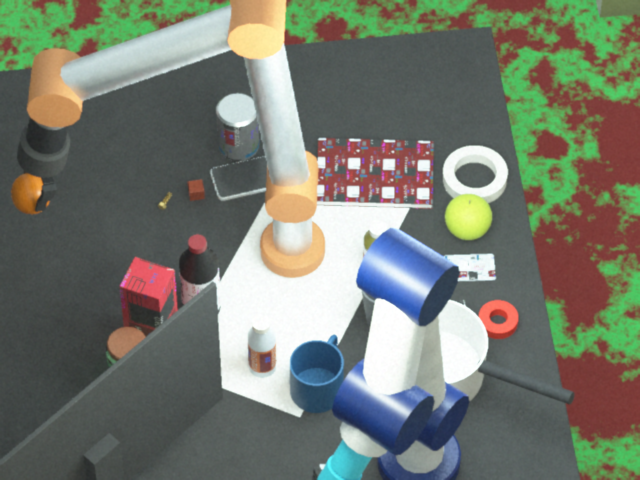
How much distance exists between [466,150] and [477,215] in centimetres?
18.1

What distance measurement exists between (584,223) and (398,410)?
191.2cm

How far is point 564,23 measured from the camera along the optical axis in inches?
243.95

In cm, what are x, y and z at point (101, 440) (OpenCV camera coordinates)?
(-33.8, 31.0, 426.5)

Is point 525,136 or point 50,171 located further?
point 525,136

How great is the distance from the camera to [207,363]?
173.16 inches

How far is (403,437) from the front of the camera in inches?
160.25

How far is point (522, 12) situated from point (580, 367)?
95.1 cm

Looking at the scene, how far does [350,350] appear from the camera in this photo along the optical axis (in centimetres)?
469.3

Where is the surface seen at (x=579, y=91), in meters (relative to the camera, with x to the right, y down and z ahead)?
(0.572, -0.327, 6.084)

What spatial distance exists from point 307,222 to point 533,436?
0.530 meters

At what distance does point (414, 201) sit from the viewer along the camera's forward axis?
4.857 metres

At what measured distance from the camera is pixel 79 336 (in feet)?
15.453

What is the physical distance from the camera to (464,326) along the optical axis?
15.318ft

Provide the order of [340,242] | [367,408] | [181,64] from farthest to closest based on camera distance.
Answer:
[340,242]
[181,64]
[367,408]

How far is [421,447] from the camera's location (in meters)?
4.448

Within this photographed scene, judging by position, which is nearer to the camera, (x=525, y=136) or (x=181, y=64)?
(x=181, y=64)
